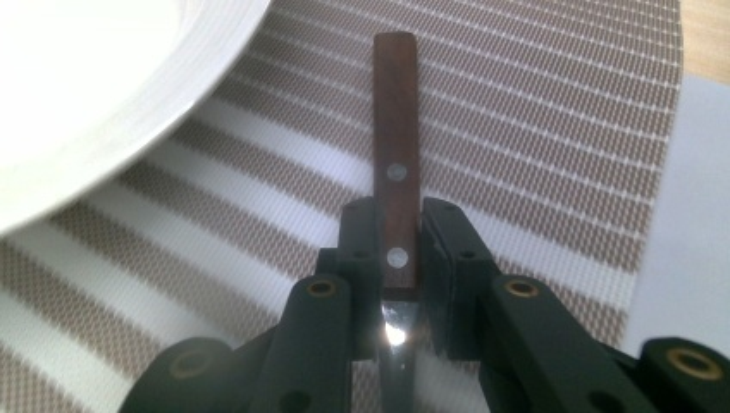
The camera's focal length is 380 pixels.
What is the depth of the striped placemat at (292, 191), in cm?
12.4
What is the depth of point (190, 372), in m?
0.054
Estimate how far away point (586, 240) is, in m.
0.109
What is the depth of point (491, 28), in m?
0.147
